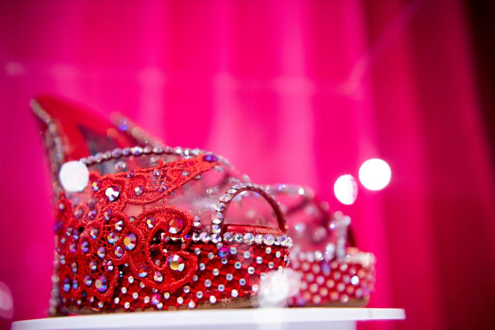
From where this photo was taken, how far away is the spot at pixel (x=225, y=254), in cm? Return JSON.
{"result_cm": 30.3}
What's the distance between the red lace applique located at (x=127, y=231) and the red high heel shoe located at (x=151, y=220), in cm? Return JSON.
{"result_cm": 1.8}
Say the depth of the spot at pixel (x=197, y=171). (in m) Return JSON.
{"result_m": 0.327}
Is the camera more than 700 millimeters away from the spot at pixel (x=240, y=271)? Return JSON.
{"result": false}
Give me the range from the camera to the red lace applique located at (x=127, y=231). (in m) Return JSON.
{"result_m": 0.304}
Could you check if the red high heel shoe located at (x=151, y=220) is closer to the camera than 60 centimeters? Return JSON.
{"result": true}
